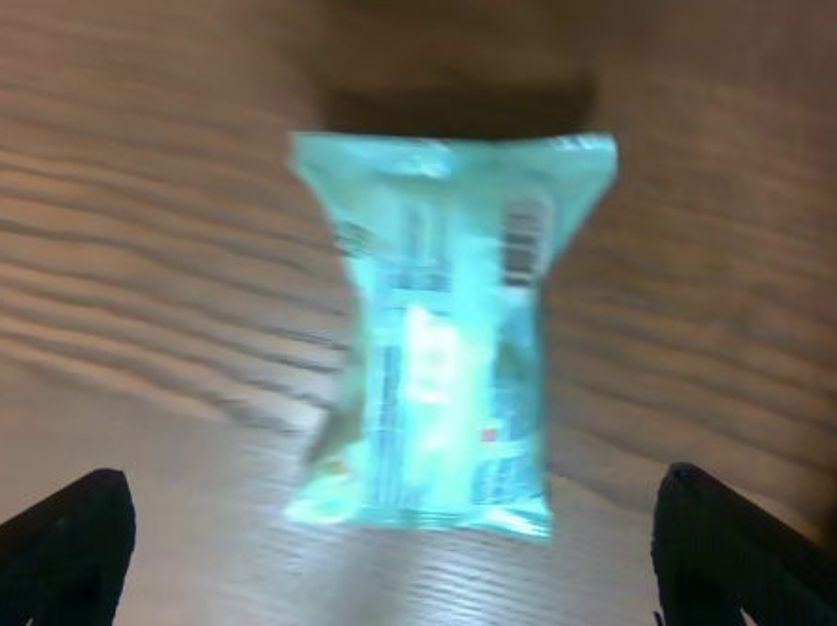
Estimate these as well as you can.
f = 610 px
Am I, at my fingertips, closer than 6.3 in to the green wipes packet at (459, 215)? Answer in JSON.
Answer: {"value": true}
